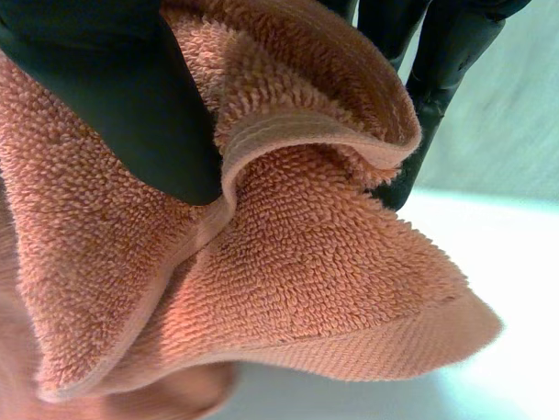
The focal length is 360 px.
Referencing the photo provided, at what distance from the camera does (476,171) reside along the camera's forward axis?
56.2cm

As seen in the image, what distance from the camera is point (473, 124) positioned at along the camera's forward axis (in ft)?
1.792

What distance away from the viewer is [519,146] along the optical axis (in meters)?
0.518

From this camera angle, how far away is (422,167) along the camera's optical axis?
61.3 cm

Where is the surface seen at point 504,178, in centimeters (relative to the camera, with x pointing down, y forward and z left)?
(-4.7, 54.2, -33.7)

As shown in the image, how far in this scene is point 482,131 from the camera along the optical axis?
54.1cm

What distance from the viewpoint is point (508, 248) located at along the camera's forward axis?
16.43 inches

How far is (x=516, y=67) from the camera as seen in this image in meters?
0.494

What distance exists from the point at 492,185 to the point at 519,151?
6.1cm

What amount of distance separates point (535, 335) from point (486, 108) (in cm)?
37.1

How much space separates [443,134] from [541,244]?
0.222 meters

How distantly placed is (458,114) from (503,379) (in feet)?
1.410

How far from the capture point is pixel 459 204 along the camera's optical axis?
580 mm

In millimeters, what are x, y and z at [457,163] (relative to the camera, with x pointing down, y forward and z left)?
(-75, 576, -283)

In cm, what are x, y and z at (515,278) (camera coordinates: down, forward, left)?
(6.6, 35.5, -23.0)

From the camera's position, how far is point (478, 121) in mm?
541
